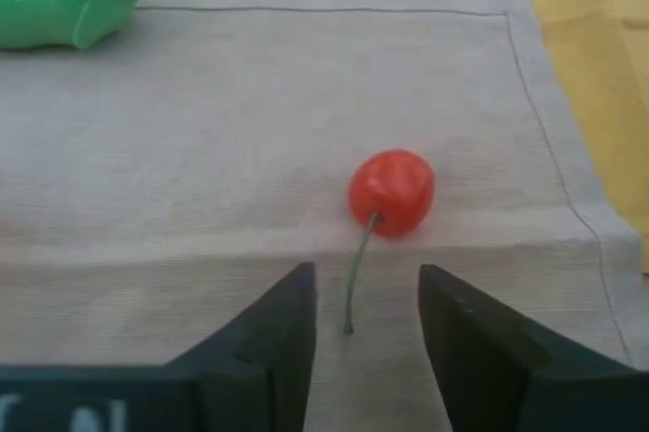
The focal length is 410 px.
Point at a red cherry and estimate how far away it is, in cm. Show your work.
Pixel: (391, 191)
Edges: (372, 229), (410, 152)
Span in pixels = √((410 − 372)² + (229 − 152)²) = 86 px
Real span ≈ 2.5 cm
Distance = focal length × real span ÷ span in pixels = 410 × 2.5 ÷ 86 = 11.9 cm
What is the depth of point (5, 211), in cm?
12.1
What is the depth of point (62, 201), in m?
0.12
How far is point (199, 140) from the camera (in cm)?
13.7
